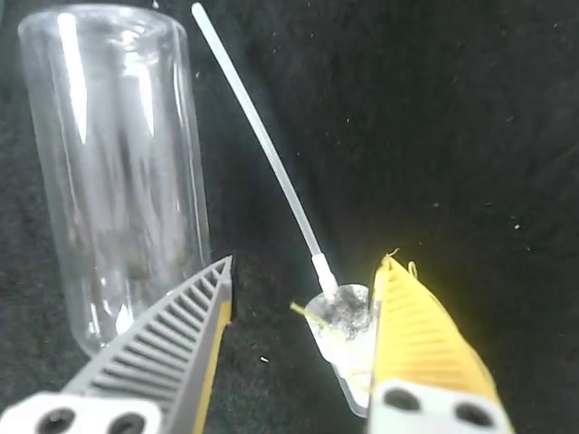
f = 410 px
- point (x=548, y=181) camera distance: 14.7 cm
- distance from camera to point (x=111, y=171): 14.4 cm
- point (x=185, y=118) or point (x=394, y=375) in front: point (x=394, y=375)
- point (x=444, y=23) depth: 14.2 cm
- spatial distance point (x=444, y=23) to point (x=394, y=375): 11.7 cm
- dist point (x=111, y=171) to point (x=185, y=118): 3.2 cm
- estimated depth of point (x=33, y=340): 14.9 cm
